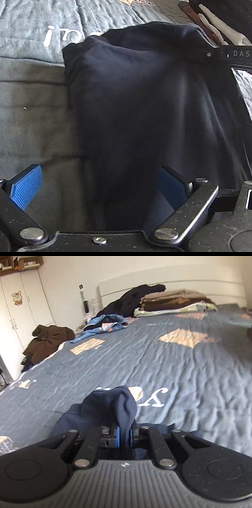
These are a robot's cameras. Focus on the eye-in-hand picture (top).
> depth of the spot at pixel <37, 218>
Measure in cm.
Roughly 17.2 cm.
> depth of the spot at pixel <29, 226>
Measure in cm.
Roughly 6.6 cm.
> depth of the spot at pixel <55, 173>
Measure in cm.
Roughly 20.7 cm.
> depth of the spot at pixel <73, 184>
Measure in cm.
Roughly 20.7 cm.
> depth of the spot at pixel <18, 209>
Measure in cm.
Roughly 7.5 cm.
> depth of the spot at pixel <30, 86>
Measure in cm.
Roughly 26.7 cm.
